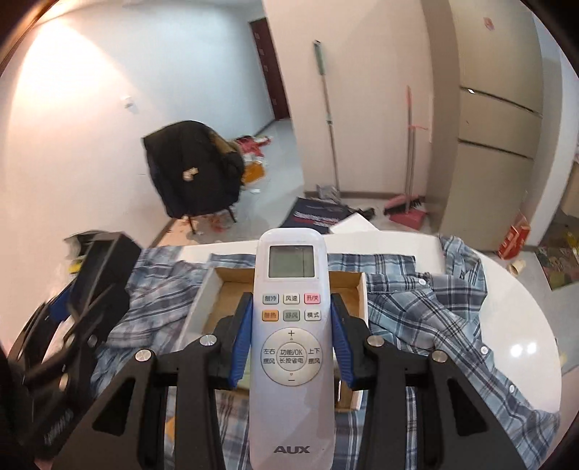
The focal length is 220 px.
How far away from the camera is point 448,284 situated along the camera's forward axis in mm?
261

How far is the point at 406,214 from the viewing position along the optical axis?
1341 mm

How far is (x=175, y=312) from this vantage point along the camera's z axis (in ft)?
1.146

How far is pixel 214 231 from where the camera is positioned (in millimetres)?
1757

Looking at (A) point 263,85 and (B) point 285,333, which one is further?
(A) point 263,85

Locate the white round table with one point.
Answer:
(506, 325)

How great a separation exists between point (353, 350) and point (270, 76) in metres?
4.455

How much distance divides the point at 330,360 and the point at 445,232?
131.5cm

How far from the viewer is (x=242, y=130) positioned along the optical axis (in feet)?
9.771

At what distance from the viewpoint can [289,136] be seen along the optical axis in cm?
308.1

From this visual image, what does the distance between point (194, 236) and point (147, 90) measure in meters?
1.476

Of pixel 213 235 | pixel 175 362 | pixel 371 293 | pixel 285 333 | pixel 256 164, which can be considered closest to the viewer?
pixel 175 362

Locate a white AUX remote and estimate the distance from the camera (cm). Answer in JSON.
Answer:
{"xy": [291, 347], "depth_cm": 9.7}

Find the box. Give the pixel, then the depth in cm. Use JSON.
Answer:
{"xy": [224, 286], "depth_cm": 36.8}

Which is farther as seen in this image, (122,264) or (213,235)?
(213,235)

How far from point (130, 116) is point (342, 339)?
2.124 metres

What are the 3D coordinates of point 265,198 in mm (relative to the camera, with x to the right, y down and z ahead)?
(-211, -389, 1972)

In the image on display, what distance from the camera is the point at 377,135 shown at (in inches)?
48.98

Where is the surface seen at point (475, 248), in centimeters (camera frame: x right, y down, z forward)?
(117.1, 4.6, 102.5)

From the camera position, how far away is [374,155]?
4.420 feet
